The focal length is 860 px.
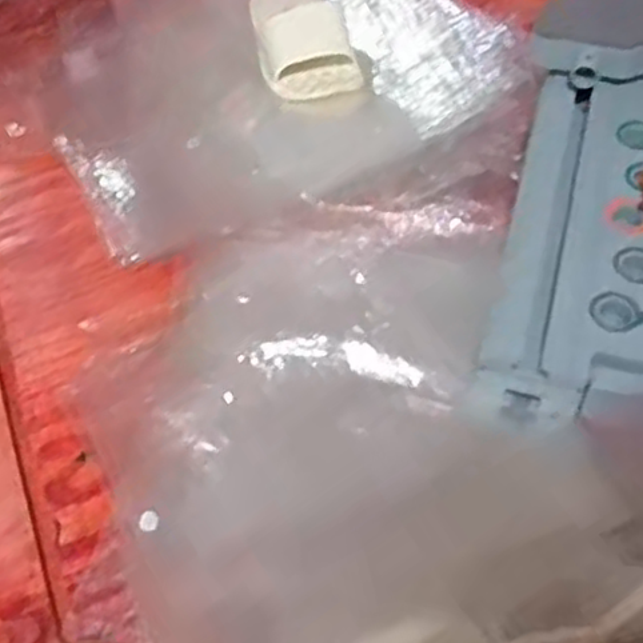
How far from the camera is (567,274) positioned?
73.0 centimetres

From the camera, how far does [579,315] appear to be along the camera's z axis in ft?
2.308

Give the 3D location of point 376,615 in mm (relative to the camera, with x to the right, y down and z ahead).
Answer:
(36, 195, 582)

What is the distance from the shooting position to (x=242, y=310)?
2.425 ft

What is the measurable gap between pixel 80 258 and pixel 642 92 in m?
0.576

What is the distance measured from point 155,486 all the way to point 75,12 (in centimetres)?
67.3

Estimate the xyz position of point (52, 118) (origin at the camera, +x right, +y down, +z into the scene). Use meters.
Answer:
(-0.297, -0.225, 0.932)

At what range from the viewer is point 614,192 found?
2.566 ft

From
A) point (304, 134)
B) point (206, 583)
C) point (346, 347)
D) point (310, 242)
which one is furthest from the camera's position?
point (304, 134)

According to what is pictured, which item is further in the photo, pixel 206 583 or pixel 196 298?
pixel 196 298

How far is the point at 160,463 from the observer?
67.0cm

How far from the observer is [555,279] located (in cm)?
72.7

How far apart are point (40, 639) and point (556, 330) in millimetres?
455

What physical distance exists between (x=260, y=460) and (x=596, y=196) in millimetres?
388

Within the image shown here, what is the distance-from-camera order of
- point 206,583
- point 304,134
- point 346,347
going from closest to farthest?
point 206,583, point 346,347, point 304,134

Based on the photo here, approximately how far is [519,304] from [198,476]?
296 millimetres

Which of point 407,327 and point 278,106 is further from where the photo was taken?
point 278,106

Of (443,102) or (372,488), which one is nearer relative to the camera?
(372,488)

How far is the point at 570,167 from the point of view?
803 millimetres

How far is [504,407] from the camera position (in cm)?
72.2

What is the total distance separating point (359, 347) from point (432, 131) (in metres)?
0.258

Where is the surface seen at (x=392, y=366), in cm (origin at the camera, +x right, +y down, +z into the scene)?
(5.9, 3.6, 71.4)

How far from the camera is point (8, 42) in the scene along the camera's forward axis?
1030 mm
